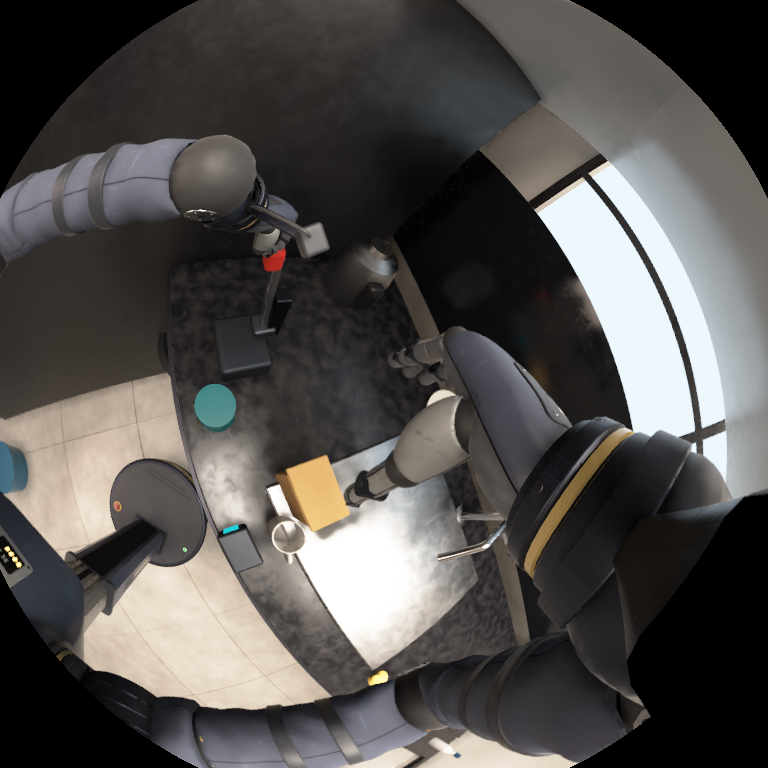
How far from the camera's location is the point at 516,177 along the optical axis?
749 millimetres

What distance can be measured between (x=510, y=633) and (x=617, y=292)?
1729 millimetres

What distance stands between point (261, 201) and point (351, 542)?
74.9 centimetres

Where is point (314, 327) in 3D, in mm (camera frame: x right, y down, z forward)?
(-221, -180, 786)

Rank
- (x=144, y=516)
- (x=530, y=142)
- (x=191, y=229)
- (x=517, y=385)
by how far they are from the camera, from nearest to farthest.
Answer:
(x=517, y=385) → (x=191, y=229) → (x=530, y=142) → (x=144, y=516)

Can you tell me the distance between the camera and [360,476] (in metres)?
0.151

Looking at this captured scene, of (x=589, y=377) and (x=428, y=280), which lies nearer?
(x=589, y=377)

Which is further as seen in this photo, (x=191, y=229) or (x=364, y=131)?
(x=191, y=229)

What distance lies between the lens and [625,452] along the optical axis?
0.138 feet

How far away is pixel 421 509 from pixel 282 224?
838 millimetres

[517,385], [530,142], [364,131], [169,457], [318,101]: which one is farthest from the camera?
[169,457]

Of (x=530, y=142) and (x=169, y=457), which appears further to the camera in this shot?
(x=169, y=457)

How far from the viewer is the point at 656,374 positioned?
532 millimetres

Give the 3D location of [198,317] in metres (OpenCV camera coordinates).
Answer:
(-0.523, -0.188, 0.577)

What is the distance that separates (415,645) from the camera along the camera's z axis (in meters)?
0.578

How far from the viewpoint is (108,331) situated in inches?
22.94

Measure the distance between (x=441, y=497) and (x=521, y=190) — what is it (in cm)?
127.9

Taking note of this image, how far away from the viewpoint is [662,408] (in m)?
0.521

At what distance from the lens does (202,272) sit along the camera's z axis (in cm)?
61.0

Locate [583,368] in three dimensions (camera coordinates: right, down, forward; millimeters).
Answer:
(629, -49, 640)

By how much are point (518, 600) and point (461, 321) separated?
70.26 inches

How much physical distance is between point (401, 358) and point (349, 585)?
697 mm

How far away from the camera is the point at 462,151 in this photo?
0.532 metres
